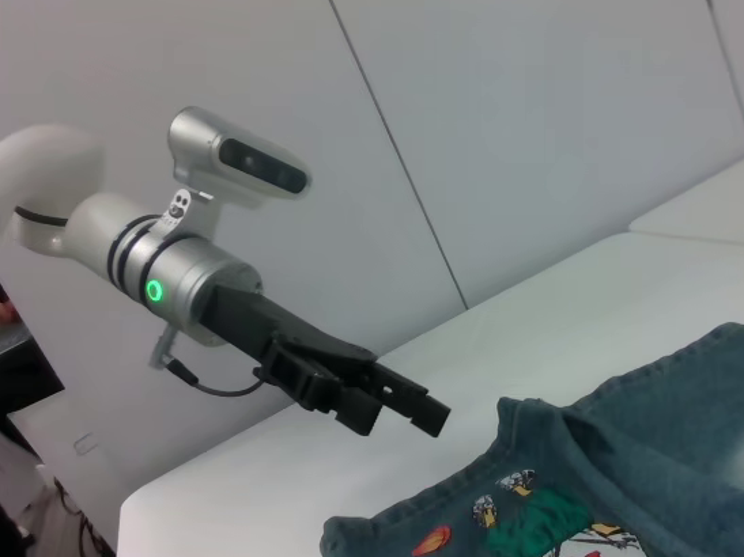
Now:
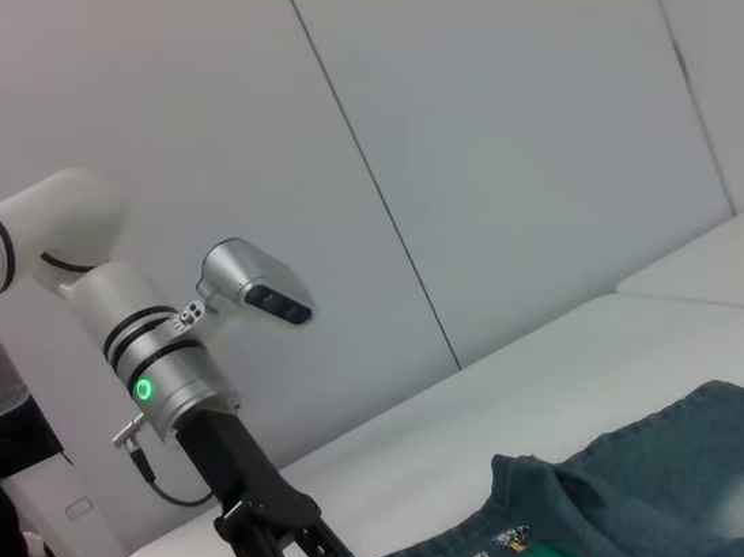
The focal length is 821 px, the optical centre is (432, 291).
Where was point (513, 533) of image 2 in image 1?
[518, 476]
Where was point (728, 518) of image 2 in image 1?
[742, 467]
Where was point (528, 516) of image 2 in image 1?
[534, 460]
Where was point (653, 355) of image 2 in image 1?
[666, 296]
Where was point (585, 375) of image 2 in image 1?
[595, 317]
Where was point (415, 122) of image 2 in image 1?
[422, 51]
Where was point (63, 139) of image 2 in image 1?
[54, 66]
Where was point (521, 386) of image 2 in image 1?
[529, 327]
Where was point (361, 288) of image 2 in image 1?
[365, 226]
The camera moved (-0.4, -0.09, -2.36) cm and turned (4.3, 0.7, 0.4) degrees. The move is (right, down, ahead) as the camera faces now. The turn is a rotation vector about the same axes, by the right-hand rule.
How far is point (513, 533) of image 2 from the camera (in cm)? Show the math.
In image 1: (518, 476)
Lens distortion: small
Without the rotation = (518, 476) rotated by (-4.3, -0.7, -0.4) degrees = (511, 541)
Parallax in y = 541 - 533 = 8 px, too small to triangulate
Estimated depth ≈ 53.3 cm
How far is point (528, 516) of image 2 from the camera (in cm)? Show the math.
In image 1: (534, 460)
Lens distortion: small
Without the rotation = (534, 460) rotated by (-4.3, -0.7, -0.4) degrees = (527, 524)
Parallax in y = 524 - 516 = 8 px, too small to triangulate
Estimated depth ≈ 53.3 cm
